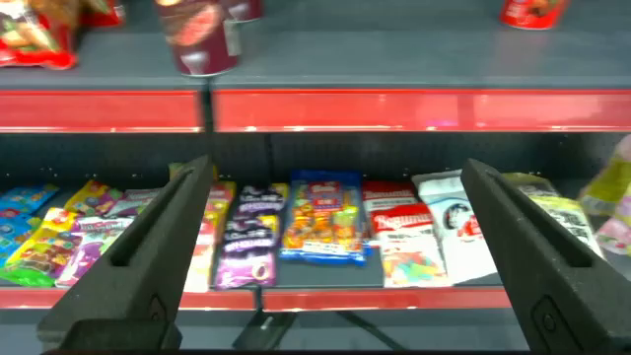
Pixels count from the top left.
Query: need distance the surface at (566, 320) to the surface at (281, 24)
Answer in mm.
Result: 453 millimetres
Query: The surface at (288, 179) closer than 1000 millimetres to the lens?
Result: yes
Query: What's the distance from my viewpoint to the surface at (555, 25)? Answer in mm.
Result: 435 millimetres
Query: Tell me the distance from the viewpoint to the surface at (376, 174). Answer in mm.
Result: 802 millimetres
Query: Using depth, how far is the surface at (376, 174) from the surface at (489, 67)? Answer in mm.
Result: 478 millimetres
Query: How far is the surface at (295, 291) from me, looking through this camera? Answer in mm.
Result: 609 millimetres
